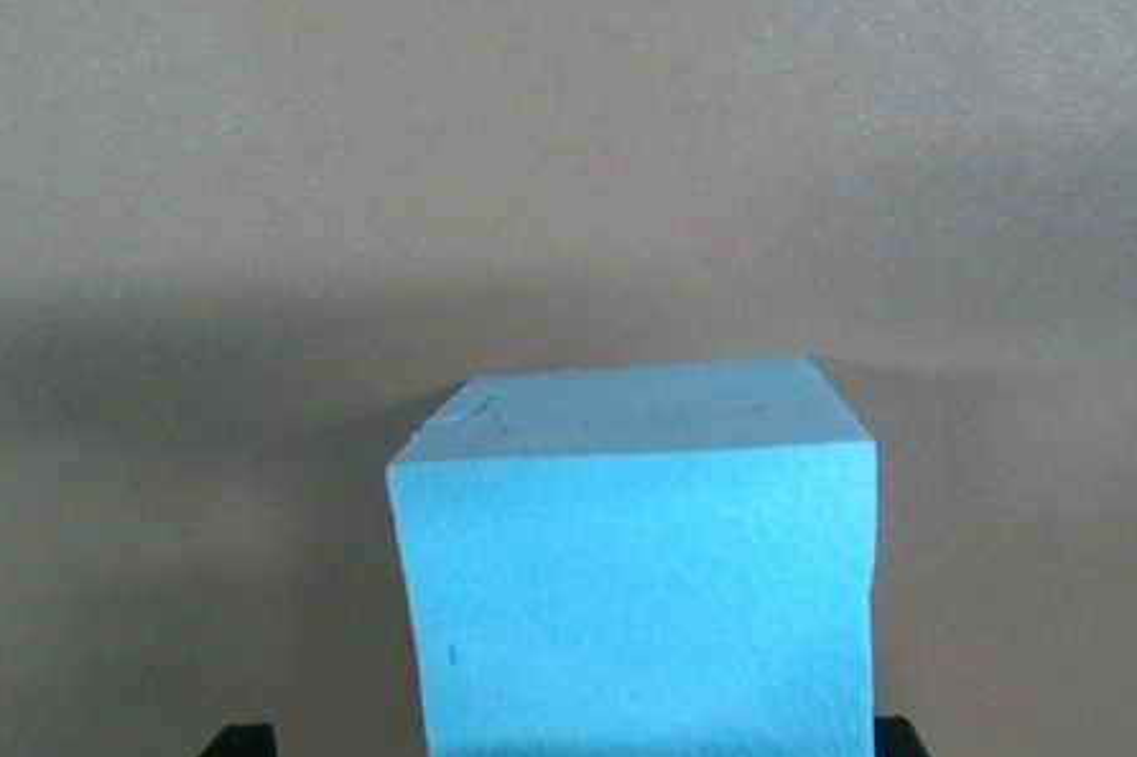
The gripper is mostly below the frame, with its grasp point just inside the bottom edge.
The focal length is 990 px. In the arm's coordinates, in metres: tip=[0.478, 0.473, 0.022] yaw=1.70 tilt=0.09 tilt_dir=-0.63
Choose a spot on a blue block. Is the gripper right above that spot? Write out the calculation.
Blue block: at (638, 546)
Spot straight below the gripper: (571, 742)
Gap right in the picture ≈ 0.013 m
Gap up in the picture ≈ 0.048 m
Picture right, in the arm's axes = (cos(yaw), sin(yaw)) = (cos(1.70), sin(1.70)) = (-0.129, 0.992)
Picture up, in the arm's axes = (-sin(yaw), cos(yaw)) = (-0.992, -0.129)
Move = gap right × picture right + gap up × picture up = 0.013 × (-0.129, 0.992) + 0.048 × (-0.992, -0.129) = (-0.049, 0.007) m
New position = tip + move = (0.478, 0.473) + (-0.049, 0.007) = (0.429, 0.480) m
Distance to move = √((-0.049)² + 0.007²) = 0.049 m
Lined up (within 0.02 m)? 0.049 ≥ 0.02, so no
